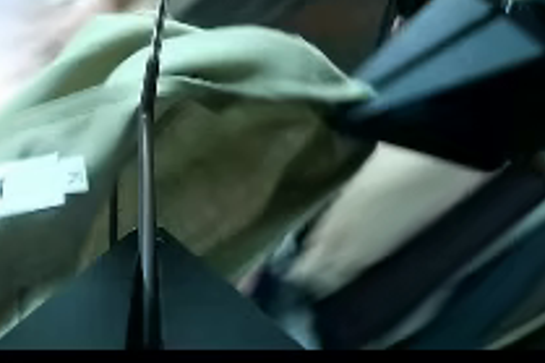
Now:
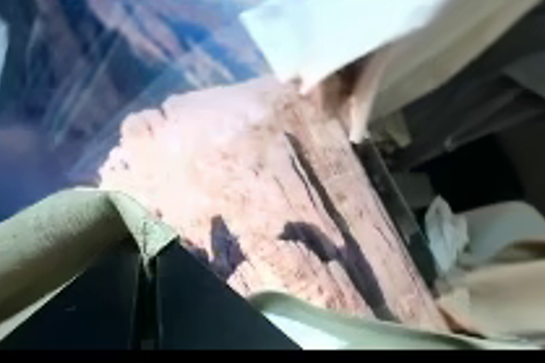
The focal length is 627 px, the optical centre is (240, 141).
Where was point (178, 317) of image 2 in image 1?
on the gripper
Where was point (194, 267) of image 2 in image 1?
on the gripper
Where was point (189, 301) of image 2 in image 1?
on the gripper
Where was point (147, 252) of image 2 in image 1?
moved
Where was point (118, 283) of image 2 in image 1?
on the gripper
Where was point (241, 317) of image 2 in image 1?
on the gripper
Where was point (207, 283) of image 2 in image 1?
on the gripper
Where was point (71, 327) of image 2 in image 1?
on the gripper
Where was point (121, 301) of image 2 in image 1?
on the gripper
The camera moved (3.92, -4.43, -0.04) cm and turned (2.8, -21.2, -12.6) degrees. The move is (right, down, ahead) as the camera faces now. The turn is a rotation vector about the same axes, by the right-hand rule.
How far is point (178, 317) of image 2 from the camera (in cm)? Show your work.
In image 1: it moves with the camera, so can't triangulate
Depth ≈ 11.2 cm
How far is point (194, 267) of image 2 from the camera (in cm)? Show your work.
In image 1: it moves with the camera, so can't triangulate
Depth ≈ 13.4 cm
